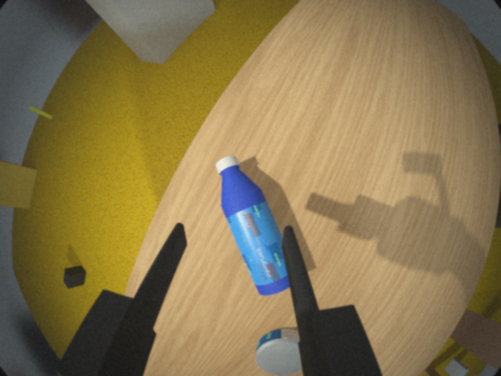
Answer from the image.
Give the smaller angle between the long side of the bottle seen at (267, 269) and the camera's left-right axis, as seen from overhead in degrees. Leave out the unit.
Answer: 67
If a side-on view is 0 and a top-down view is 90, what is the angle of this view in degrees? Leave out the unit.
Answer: 79
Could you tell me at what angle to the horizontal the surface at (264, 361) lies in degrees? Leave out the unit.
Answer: 0
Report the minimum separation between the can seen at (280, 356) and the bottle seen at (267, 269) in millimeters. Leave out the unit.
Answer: 82
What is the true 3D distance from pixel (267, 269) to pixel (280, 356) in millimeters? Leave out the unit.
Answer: 154
